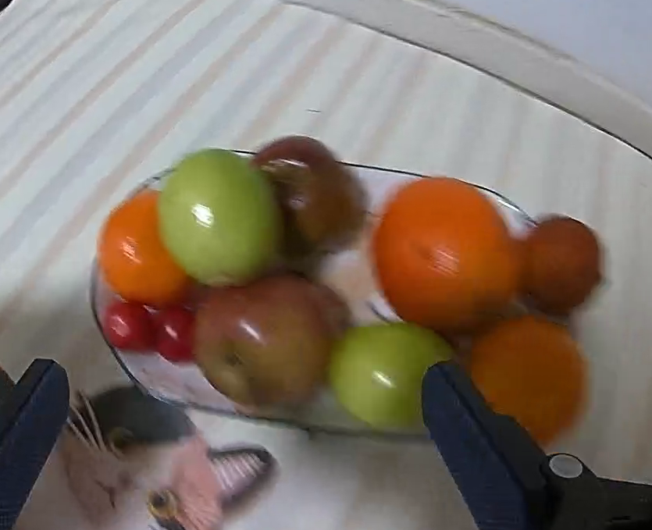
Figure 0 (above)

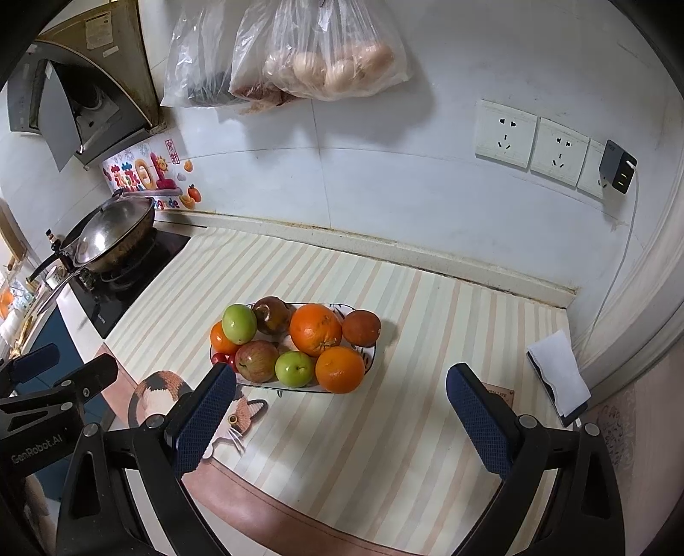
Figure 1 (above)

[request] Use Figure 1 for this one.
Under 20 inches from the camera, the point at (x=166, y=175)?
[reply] No.
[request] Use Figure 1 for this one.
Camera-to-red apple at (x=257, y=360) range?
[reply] Approximately 13.6 inches.
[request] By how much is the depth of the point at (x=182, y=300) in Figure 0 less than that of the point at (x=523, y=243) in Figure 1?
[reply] 5.9 inches.
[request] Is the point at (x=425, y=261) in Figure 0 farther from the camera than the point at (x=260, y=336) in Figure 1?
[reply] No.
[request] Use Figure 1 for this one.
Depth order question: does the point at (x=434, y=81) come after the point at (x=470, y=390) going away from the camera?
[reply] Yes.
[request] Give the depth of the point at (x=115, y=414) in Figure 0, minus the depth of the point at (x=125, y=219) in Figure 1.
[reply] -10.8 inches.
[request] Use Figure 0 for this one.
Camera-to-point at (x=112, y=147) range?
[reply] Approximately 12.7 inches.
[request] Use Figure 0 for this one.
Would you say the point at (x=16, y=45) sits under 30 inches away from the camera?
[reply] Yes.
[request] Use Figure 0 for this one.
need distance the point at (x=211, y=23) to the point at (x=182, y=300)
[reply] Approximately 11.3 inches.
